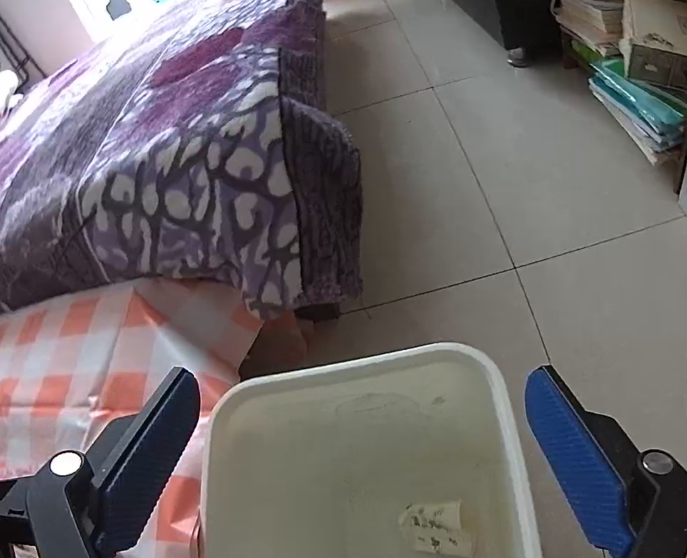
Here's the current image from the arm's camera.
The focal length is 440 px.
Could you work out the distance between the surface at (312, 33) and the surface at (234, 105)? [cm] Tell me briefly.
roughly 33.6 centimetres
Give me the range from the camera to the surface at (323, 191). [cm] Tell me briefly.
Roughly 48.9 centimetres from the viewpoint.
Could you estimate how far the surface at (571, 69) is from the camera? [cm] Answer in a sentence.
That's 88.0 centimetres.
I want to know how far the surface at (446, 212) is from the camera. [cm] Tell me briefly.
Around 73.8 centimetres.
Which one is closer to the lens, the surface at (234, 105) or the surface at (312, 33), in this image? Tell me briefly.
The surface at (234, 105), by the look of it.
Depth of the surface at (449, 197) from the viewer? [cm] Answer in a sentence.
I'd say 75.6 centimetres.
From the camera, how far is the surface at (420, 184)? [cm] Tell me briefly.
Maybe 80.1 centimetres.
